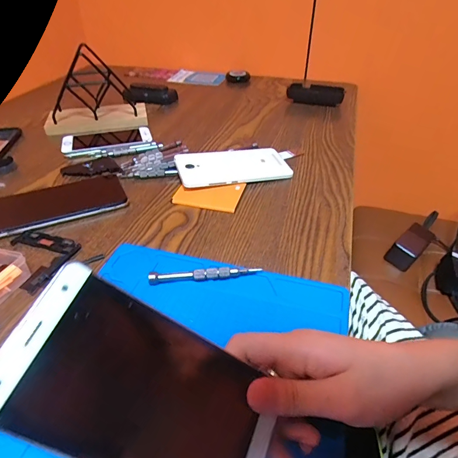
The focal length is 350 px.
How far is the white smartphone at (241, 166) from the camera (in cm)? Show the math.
Edge pixels: (177, 172), (288, 165)
Physical size parallel to the image plane ≈ 15.1 cm
Size in pixels = √((288 − 177)² + (172 − 165)²) = 111 px
Depth = focal length × physical size / size in pixels = 350 × 15.1 / 111 = 47.6 cm
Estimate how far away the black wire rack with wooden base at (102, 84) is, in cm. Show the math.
Edge pixels: (44, 122), (147, 122)
Physical size parallel to the image plane ≈ 17.7 cm
Size in pixels = 147 − 44 = 103 px
Depth = focal length × physical size / size in pixels = 350 × 17.7 / 103 = 60.1 cm
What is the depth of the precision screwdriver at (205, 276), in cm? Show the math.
Edge pixels: (148, 278), (262, 270)
Physical size parallel to the image plane ≈ 10.6 cm
Size in pixels = √((262 − 148)² + (278 − 270)²) = 114 px
Depth = focal length × physical size / size in pixels = 350 × 10.6 / 114 = 32.5 cm
